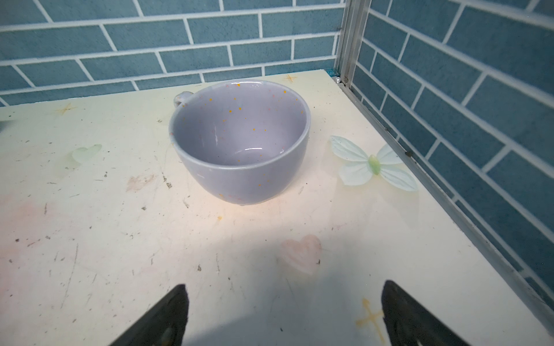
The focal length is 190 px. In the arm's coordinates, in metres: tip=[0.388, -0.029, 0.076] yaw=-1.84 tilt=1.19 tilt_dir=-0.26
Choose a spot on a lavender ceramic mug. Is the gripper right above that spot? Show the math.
Lavender ceramic mug: pixel (239, 126)
Spot straight below the gripper: (280, 317)
Error right in the picture ≈ -0.045 m
Error up in the picture ≈ 0.164 m
Picture right, in the arm's axes = (cos(yaw), sin(yaw)) = (cos(-1.84), sin(-1.84)) = (-0.266, -0.964)
Picture up, in the arm's axes = (-sin(yaw), cos(yaw)) = (0.964, -0.266)
Move = error right × picture right + error up × picture up = -0.045 × (-0.266, -0.964) + 0.164 × (0.964, -0.266) = (0.170, 0.000) m
Target = tip + move = (0.388, -0.029) + (0.170, 0.000) = (0.558, -0.029) m
Distance to move = √(0.170² + 0.000²) = 0.170 m
Lined up (within 0.02 m)? 0.170 ≥ 0.02, so no
